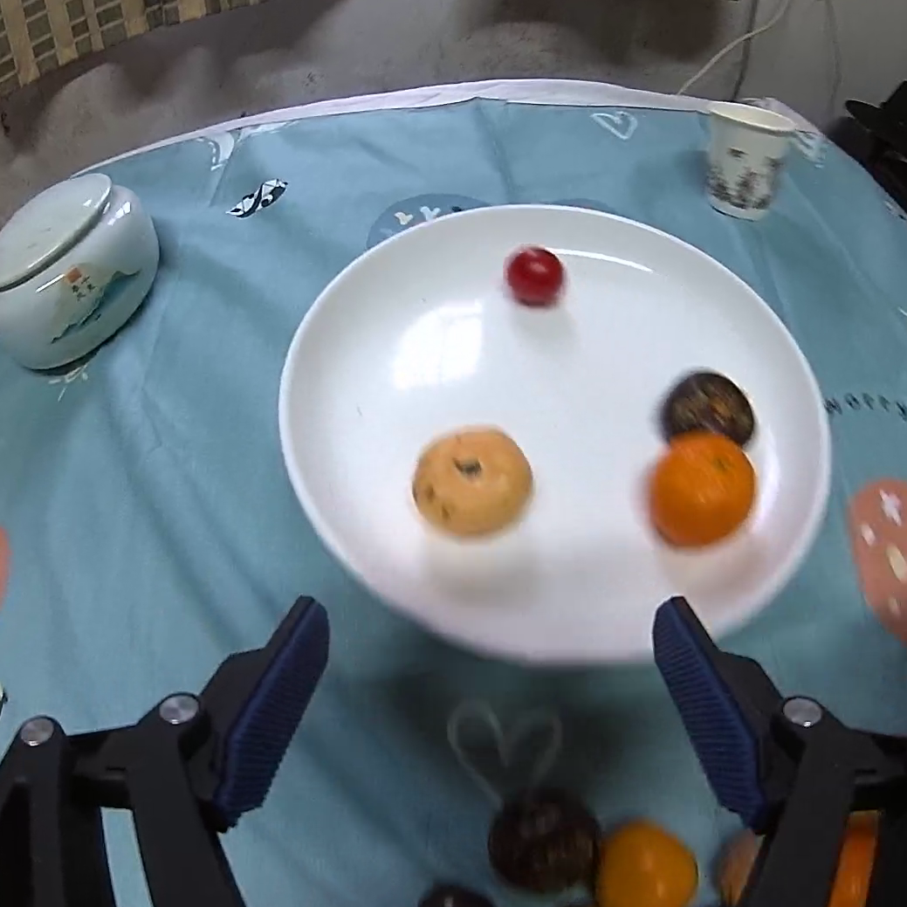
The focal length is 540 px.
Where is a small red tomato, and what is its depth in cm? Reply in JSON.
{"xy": [534, 271], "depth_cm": 27.2}
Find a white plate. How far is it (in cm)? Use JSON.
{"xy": [418, 346], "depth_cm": 26.9}
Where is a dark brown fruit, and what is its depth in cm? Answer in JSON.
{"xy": [544, 839], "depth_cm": 14.8}
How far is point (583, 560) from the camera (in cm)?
21.4
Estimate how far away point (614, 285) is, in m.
0.293
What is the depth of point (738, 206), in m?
0.347
